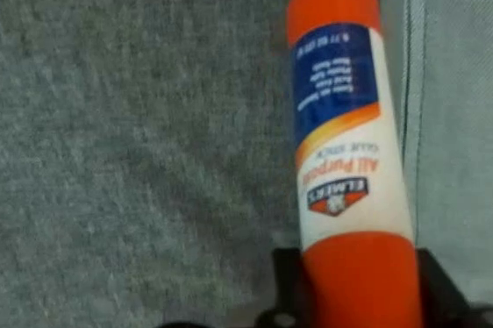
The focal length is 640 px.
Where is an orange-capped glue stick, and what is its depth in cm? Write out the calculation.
Pixel: (355, 218)
Edges: (297, 180), (402, 167)
Span in pixels = √((402 − 297)² + (180 − 167)²) = 106 px
Actual span ≈ 2.6 cm
Depth = focal length × actual span ÷ span in pixels = 640 × 2.6 ÷ 106 = 15.7 cm
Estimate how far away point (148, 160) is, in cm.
44.0
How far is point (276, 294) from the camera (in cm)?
14.3
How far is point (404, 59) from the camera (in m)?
0.29
